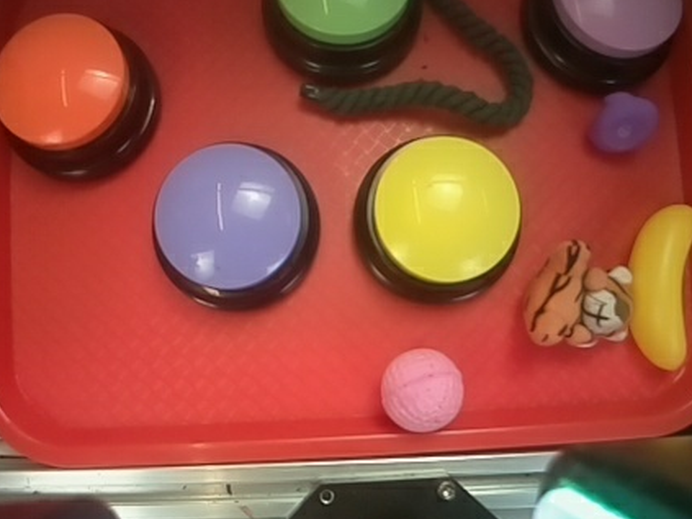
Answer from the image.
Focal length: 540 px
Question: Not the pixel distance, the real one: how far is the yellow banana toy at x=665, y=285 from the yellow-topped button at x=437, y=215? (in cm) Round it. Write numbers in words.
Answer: thirteen centimetres

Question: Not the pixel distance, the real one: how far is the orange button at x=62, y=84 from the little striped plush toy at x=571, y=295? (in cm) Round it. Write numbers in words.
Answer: twenty-seven centimetres

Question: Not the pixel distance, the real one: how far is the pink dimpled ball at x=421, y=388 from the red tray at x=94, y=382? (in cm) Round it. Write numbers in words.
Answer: seventeen centimetres

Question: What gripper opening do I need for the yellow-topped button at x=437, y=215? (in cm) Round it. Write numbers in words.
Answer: seven centimetres

